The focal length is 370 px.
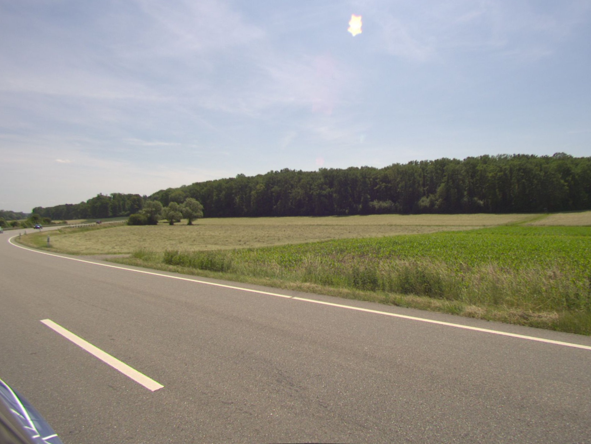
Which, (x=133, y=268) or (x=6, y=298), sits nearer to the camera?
(x=6, y=298)

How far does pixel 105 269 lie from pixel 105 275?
80.7 inches

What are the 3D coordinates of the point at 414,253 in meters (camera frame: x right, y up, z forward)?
(7.86, -2.03, 23.87)

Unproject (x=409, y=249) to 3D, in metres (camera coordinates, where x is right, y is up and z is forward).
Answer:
(7.98, -1.84, 25.38)

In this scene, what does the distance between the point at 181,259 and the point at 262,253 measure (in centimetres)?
1017

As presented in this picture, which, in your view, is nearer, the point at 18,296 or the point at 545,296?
the point at 545,296

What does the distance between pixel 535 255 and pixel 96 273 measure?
21366mm

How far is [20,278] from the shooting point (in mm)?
11805

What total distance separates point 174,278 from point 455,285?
785 centimetres

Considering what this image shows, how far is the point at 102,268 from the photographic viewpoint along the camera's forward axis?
47.1 ft

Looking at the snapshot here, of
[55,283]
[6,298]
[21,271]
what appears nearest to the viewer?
[6,298]

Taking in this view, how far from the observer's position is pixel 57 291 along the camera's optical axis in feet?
29.6

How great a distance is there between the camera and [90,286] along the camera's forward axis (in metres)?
9.93

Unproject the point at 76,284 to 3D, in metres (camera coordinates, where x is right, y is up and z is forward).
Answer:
(-5.89, -1.63, 10.24)

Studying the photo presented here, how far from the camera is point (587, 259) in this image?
1825 cm

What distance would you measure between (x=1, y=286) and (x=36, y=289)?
1454 mm

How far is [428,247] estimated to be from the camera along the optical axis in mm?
26655

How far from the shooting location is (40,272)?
13486 mm

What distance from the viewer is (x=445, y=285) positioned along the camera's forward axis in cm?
826

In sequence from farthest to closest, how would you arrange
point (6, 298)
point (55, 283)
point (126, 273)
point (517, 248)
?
point (517, 248) → point (126, 273) → point (55, 283) → point (6, 298)

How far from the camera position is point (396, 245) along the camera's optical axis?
2833cm

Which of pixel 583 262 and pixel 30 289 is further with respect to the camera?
pixel 583 262

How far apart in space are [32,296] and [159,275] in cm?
366
